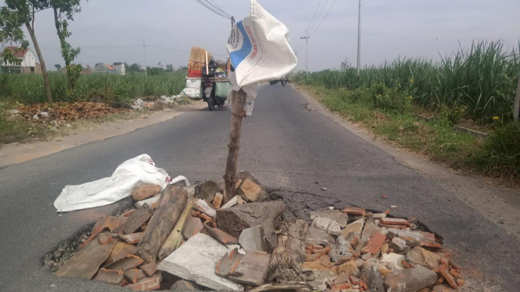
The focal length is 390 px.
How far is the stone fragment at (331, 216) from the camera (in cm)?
402.0
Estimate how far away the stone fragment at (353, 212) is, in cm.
411.7
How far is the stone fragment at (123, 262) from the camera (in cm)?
307.2
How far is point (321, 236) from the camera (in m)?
3.56
